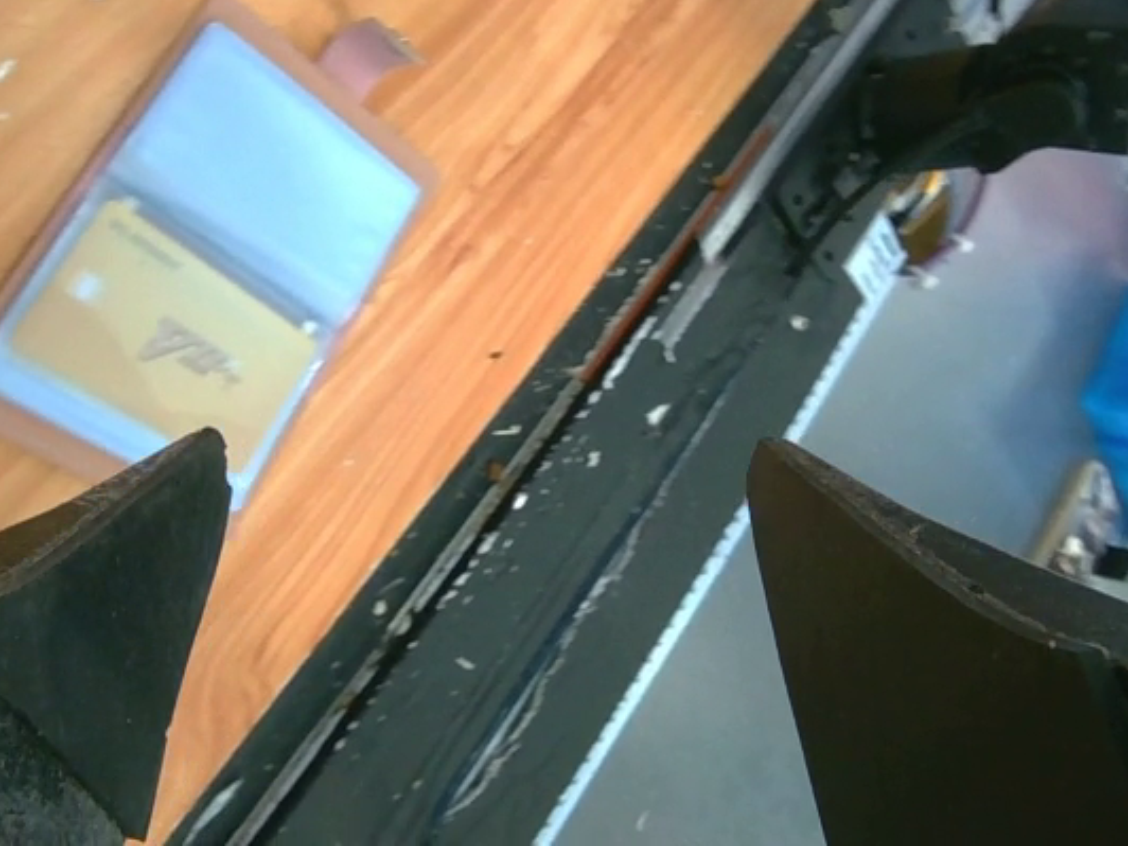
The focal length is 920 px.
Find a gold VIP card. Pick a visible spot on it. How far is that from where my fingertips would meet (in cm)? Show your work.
Where the fingertips would meet: at (487, 454), depth ≈ 14.9 cm
Gold VIP card: at (145, 327), depth ≈ 29.0 cm
Forward = object depth − fingertip depth = 29.0 − 14.9 = 14.1 cm
Right of the fingertips ≈ -11.0 cm
Down from the fingertips ≈ -2.3 cm
Straight-line distance = √(forward² + right² + down²) = √(14.1² + (-11.0)² + (-2.3)²) = 18.0 cm
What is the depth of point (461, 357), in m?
0.37
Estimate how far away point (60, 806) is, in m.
0.09
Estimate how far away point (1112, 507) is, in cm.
72.6
